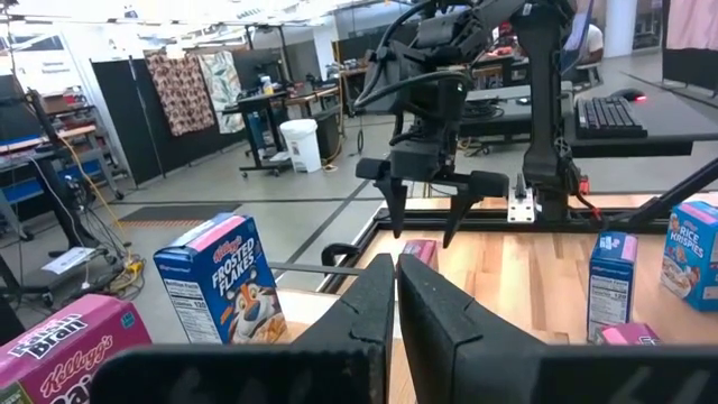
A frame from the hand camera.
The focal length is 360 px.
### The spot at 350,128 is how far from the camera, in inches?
234.9

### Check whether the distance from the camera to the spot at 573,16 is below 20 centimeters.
no

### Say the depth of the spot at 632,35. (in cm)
524.5

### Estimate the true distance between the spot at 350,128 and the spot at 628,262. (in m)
5.748

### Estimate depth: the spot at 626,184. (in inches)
104.6

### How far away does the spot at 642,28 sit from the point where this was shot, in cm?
521.2

